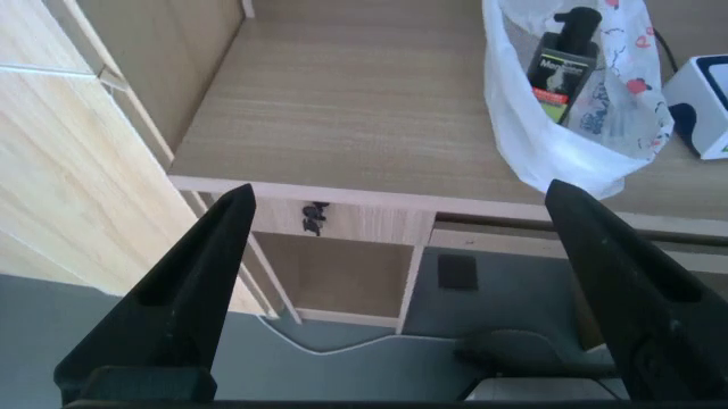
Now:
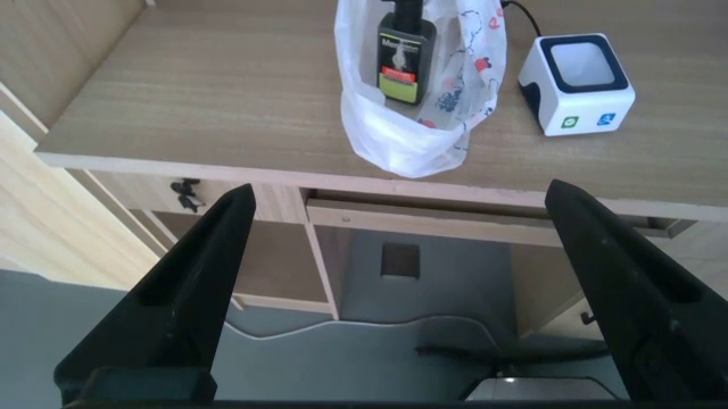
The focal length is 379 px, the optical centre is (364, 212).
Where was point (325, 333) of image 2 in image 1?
[385, 347]
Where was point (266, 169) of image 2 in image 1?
[419, 195]
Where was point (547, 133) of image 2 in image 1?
[704, 157]
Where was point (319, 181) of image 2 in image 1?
[471, 206]
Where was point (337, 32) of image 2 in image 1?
[500, 53]
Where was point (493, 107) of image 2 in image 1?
[669, 132]
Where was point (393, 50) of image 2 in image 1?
[551, 71]
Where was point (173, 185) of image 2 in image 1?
[305, 209]
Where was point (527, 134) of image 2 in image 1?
[677, 158]
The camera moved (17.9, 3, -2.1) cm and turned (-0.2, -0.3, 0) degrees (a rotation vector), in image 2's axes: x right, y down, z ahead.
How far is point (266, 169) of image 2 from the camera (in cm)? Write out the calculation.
Match in image 1: (419, 195)
Lens distortion: small
Corrected for the turn = (419, 195) rotated by (0.2, 0.3, 0) degrees = (421, 194)
Shift in x = 421 − 266 = 155 px
Pixels from centre = 421 − 364 = 57 px
Depth = (focal length × move right − pixels from centre × move ahead) / shift = (379 × 17.9 − 57 × (-2.1)) / 155 = (6784.1 − (-119.7)) / 155 = 6903.8 / 155 = 44.5 cm
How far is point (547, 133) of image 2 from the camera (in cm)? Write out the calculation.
Match in image 1: (704, 157)
Lens distortion: small
Corrected for the turn = (704, 157) rotated by (0.2, 0.3, 0) degrees = (708, 155)
Shift in x = 708 − 547 = 161 px
Pixels from centre = 708 − 364 = 344 px
Depth = (focal length × move right − pixels from centre × move ahead) / shift = (379 × 17.9 − 344 × (-2.1)) / 161 = (6784.1 − (-722.4)) / 161 = 7506.5 / 161 = 46.6 cm
